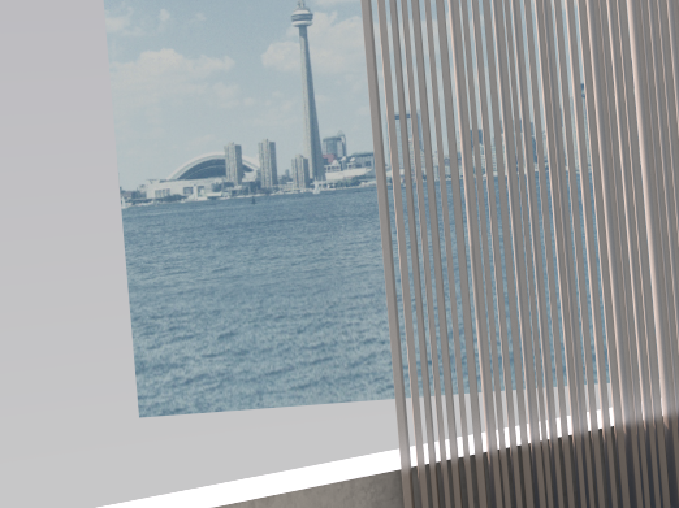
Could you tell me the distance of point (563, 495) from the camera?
106 inches

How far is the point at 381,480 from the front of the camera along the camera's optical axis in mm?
2528

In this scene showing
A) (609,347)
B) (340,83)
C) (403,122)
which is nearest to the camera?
(403,122)

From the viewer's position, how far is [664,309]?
107 inches

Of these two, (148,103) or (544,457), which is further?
(148,103)

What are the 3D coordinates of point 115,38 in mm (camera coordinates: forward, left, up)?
(33111, 6383, 6170)

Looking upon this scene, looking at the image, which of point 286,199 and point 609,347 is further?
point 286,199

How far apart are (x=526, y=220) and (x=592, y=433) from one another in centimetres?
52

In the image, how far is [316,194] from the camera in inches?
1282

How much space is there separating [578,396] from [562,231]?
388 millimetres

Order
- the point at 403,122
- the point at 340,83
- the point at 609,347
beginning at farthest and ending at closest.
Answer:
the point at 340,83 → the point at 609,347 → the point at 403,122

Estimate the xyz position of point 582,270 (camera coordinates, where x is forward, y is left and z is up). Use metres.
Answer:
(2.62, -0.56, -0.04)

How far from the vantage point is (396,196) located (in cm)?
245

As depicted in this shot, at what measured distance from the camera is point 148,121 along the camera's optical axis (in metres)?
33.1

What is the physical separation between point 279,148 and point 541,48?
30.3m

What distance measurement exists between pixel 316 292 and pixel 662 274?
30103mm

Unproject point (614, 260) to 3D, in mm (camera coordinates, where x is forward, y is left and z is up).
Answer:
(2669, -644, -16)

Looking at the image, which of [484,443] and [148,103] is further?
[148,103]

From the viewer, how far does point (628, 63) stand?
8.75ft

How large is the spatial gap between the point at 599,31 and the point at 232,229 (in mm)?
30563

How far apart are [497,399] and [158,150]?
3125cm

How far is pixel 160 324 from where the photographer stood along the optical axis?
1316 inches

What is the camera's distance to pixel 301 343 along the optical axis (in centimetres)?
3289
